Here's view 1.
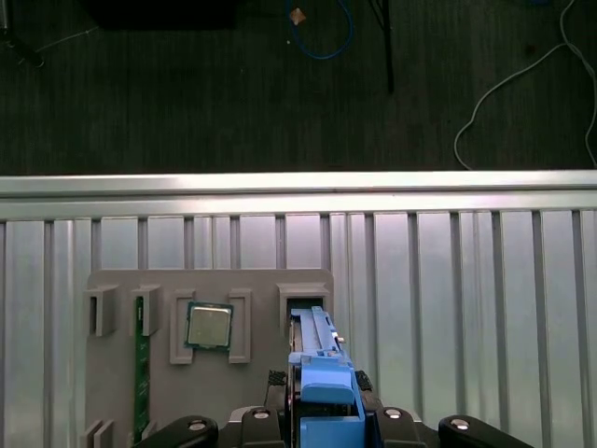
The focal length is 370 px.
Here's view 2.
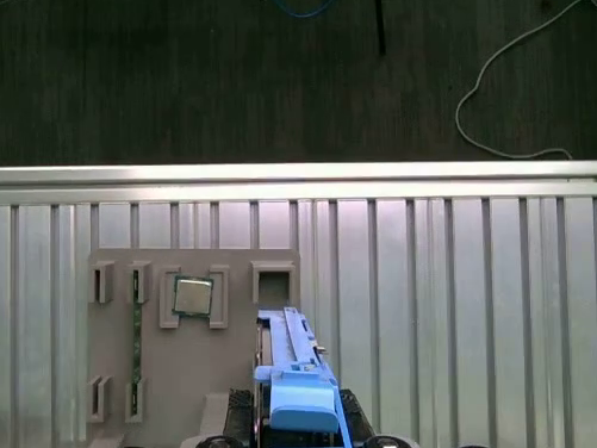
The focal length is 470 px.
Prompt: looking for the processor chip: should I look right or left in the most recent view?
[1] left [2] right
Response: 1

